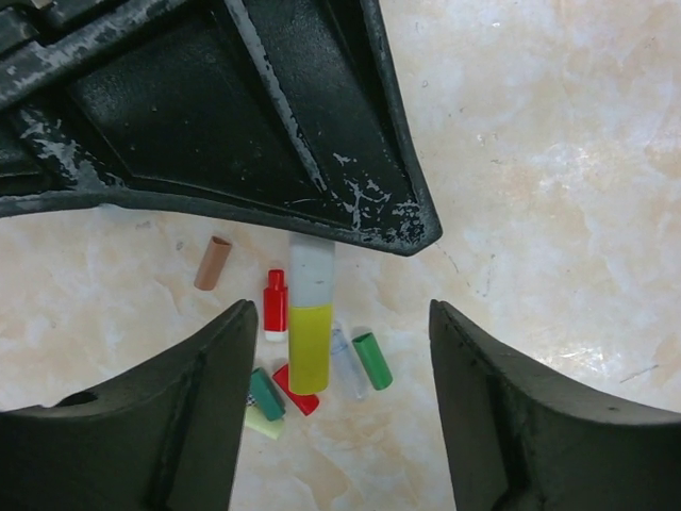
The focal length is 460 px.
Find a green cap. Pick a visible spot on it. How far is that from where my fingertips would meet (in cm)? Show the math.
Where the fingertips would meet: pixel (342, 315), depth ≈ 14.9 cm
Green cap: pixel (364, 343), depth ≈ 25.1 cm
Forward = object depth - fingertip depth = 25.1 - 14.9 = 10.2 cm
Right of the fingertips ≈ 1.2 cm
Down from the fingertips ≈ 2.9 cm
Distance = √(forward² + right² + down²) = √(10.2² + 1.2² + 2.9²) = 10.7 cm
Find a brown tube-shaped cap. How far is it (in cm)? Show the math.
Position in the image: (217, 247)
Edge pixels: (202, 290), (222, 238)
Size in the image = √((222 - 202)² + (290 - 238)²) = 56 px
Actual size ≈ 3.3 cm
Depth = focal length × actual size / size in the image = 460 × 3.3 / 56 = 27.1 cm
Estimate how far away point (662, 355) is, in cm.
23.1
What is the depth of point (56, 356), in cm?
30.3
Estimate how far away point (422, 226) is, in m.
0.119
